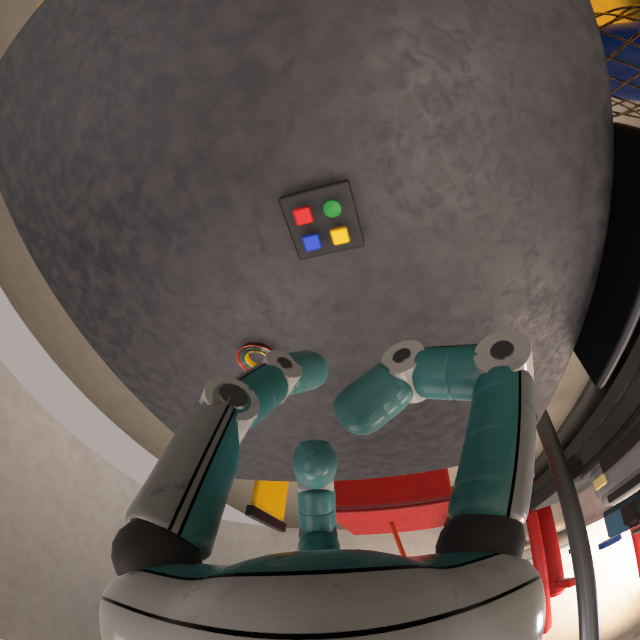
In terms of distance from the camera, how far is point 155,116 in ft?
1.067

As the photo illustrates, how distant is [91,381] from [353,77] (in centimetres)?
390.7

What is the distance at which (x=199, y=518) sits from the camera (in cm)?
4.4

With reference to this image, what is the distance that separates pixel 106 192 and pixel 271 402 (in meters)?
0.572

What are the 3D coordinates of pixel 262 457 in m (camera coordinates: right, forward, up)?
(-0.224, 1.014, -0.536)

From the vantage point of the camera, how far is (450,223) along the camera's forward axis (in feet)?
1.366

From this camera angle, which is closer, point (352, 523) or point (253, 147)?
point (253, 147)

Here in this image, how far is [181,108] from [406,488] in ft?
8.195

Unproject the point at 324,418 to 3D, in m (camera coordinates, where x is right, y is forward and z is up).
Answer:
(0.013, 0.788, -0.282)

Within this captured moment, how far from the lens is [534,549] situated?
9.052 ft

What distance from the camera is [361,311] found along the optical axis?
54.2 centimetres

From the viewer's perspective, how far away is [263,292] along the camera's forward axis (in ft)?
1.743

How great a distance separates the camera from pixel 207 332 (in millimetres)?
609

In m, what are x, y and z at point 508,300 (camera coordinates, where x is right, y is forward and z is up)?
(0.383, 0.495, 0.040)

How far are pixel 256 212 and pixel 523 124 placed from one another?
0.460 metres

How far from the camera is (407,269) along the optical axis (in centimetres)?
47.8

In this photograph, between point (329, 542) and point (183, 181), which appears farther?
point (183, 181)

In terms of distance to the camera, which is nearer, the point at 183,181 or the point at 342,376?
the point at 183,181

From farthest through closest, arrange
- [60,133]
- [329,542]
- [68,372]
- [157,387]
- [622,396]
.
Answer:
[68,372]
[622,396]
[157,387]
[60,133]
[329,542]

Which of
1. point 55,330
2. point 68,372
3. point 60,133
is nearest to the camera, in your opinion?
point 60,133

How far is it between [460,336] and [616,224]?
0.437 meters

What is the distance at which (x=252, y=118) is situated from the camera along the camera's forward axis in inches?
13.28

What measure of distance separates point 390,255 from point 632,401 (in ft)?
9.729
